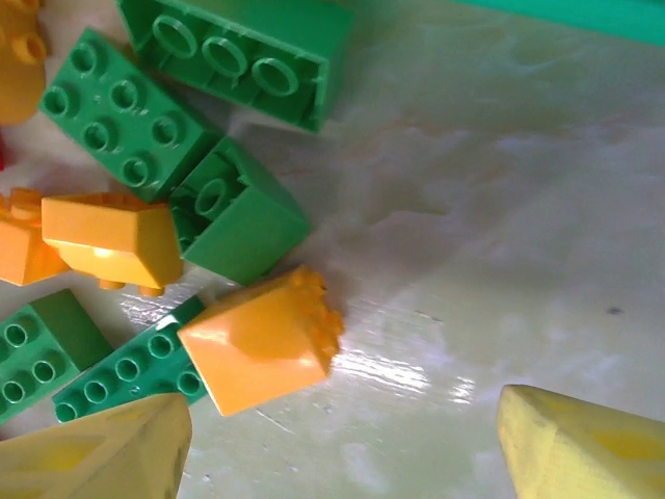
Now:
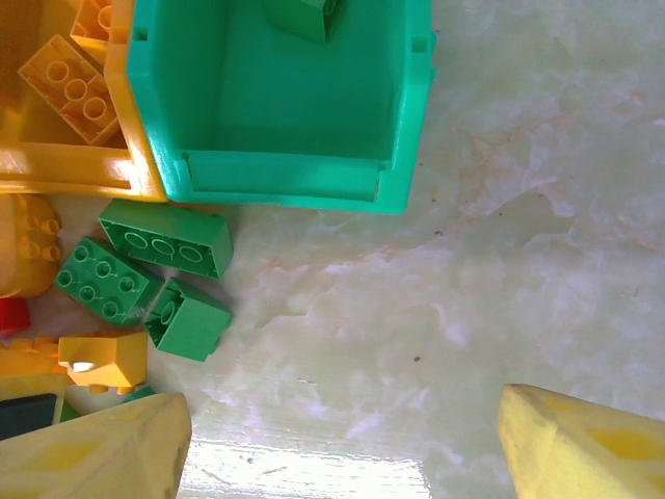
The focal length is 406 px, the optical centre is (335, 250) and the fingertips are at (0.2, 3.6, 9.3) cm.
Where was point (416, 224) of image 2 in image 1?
out of view
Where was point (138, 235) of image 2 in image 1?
[180, 25]
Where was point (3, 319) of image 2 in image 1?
out of view
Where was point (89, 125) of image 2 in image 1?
out of view
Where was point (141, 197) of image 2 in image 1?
out of view
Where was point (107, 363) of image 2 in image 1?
[121, 252]
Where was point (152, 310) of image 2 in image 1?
[185, 181]
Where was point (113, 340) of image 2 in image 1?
[132, 215]
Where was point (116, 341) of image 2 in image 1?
[137, 218]
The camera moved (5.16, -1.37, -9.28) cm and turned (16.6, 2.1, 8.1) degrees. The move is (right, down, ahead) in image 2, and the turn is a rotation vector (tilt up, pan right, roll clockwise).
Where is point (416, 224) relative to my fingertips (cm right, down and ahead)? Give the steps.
In image 1: out of view, so can't triangulate
Depth ≈ 23.3 cm
Right of the camera = (x − centre x) × depth ÷ focal length = (416 − 335) × 23.3 ÷ 406 = 4.6 cm
Down from the camera = (y − centre y) × depth ÷ focal length = (224 − 250) × 23.3 ÷ 406 = -1.5 cm
Offset = (right, down, depth) − fingertips = (4.6, -1.5, 23.3) − (0.2, 3.6, 9.3) = (4.4, -5.1, 14.0) cm
Would closing now pinch that exact spot? no
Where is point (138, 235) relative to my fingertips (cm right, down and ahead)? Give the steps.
In image 1: (180, 25)
Lens distortion: small
Corrected for the turn = (180, 25) rotated by (-16.6, -2.1, -8.1) degrees = (159, 180)
Parallax in y = 180 − 235 = -55 px
Pixels from centre = 180 − 250 = -70 px
Depth = (focal length × move down − pixels from centre × move ahead) ÷ parallax = (406 × (-1.37) − (-70) × (-9.28)) ÷ (-55) = (-556.22 − 649.6) ÷ (-55) = -1205.82 ÷ (-55) = 21.9 cm
Right of the camera = (x − centre x) × depth ÷ focal length = (138 − 335) × 21.9 ÷ 406 = -10.6 cm
Down from the camera = (y − centre y) × depth ÷ focal length = (235 − 250) × 21.9 ÷ 406 = -0.8 cm
Offset = (right, down, depth) − fingertips = (-10.6, -0.8, 21.9) − (0.2, 3.6, 9.3) = (-10.8, -4.4, 12.6) cm
Would closing now pinch that exact spot? no
